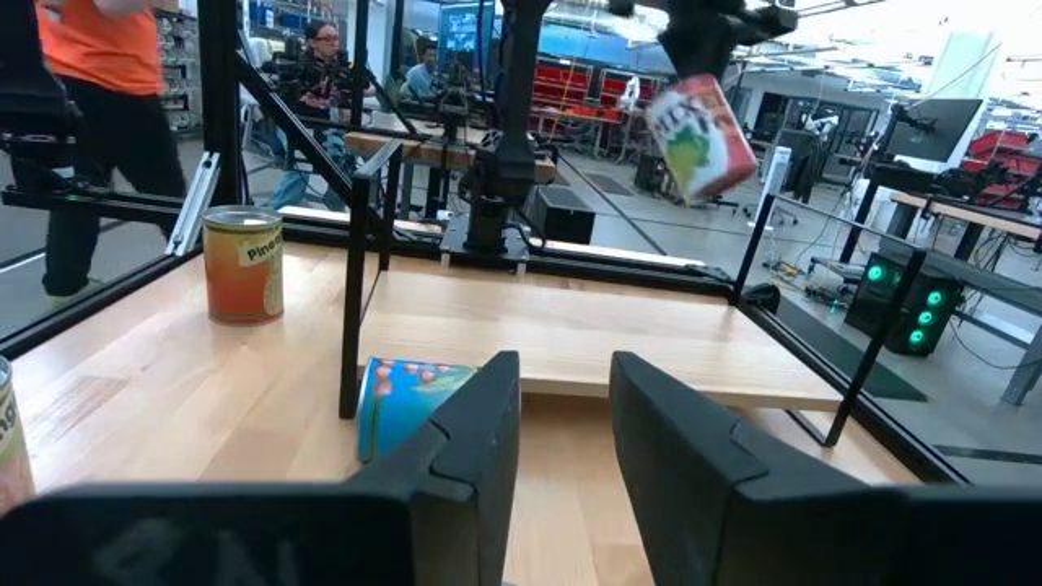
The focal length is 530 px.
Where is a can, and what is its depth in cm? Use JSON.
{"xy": [240, 227], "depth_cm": 45.7}
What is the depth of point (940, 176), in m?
2.94
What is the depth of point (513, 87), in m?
0.67
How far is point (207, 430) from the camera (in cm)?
35.5
